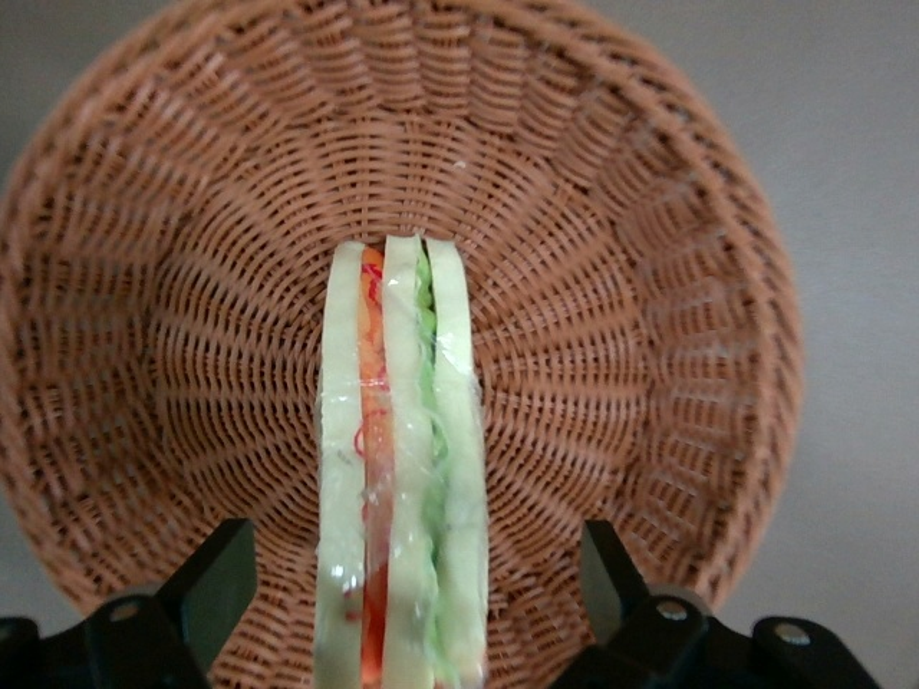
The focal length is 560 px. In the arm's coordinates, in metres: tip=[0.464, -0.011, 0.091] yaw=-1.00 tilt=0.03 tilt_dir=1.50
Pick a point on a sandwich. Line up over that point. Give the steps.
Sandwich: pixel (404, 475)
Spot straight below the gripper: (422, 530)
Error right in the picture ~ -0.004 m
Error up in the picture ~ 0.018 m
Picture right, in the arm's axes = (cos(yaw), sin(yaw)) = (cos(-1.00), sin(-1.00)) = (0.540, -0.841)
Picture up, in the arm's axes = (-sin(yaw), cos(yaw)) = (0.841, 0.540)
Move = error right * picture right + error up * picture up = -0.004 * (0.540, -0.841) + 0.018 * (0.841, 0.540) = (0.013, 0.013) m
Goal = tip + move = (0.464, -0.011) + (0.013, 0.013) = (0.477, 0.002) m
Length of the move = sqrt(0.013**2 + 0.013**2) = 0.018 m
Already lined up (within 0.02 m)? 0.018 < 0.02, so yes
